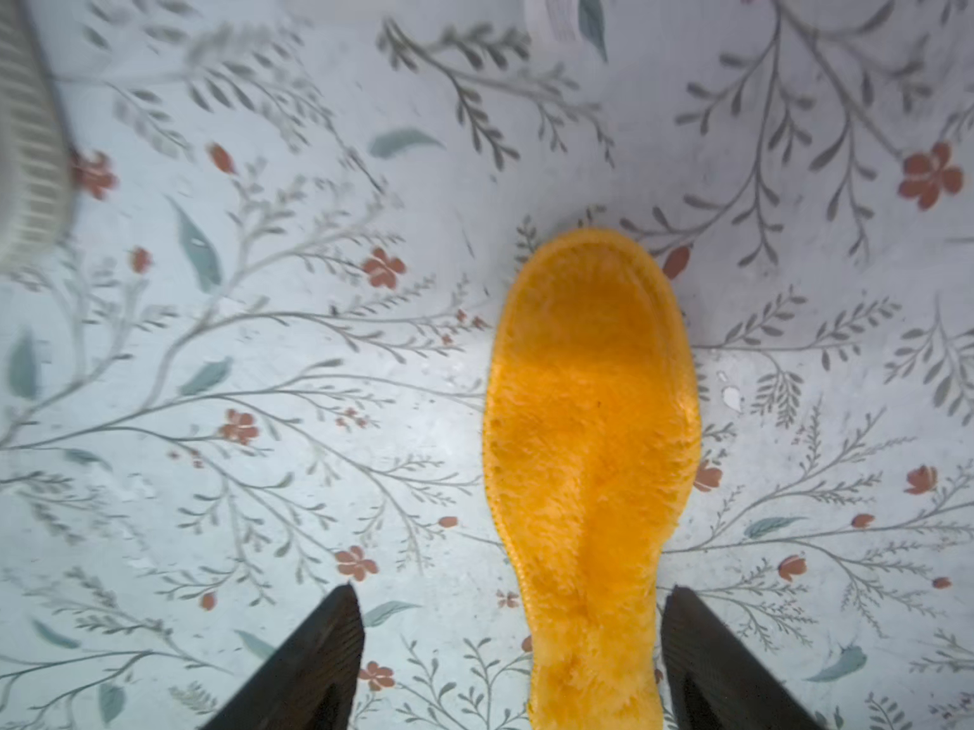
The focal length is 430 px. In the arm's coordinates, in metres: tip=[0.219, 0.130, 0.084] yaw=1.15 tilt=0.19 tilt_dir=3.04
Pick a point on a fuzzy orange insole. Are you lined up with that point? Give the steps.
Fuzzy orange insole: pixel (591, 418)
Where the gripper would land: (525, 469)
Error right in the picture ~ 0.024 m
Error up in the picture ~ 0.018 m
Picture right, in the arm's axes = (cos(yaw), sin(yaw)) = (cos(1.15), sin(1.15)) = (0.408, 0.913)
Picture up, in the arm's axes = (-sin(yaw), cos(yaw)) = (-0.913, 0.408)
Move = error right * picture right + error up * picture up = 0.024 * (0.408, 0.913) + 0.018 * (-0.913, 0.408) = (-0.007, 0.029) m
Goal = tip + move = (0.219, 0.130) + (-0.007, 0.029) = (0.212, 0.159) m
Length of the move = sqrt((-0.007)**2 + 0.029**2) = 0.030 m
Lined up (within 0.02 m)? 0.030 >= 0.02, so no
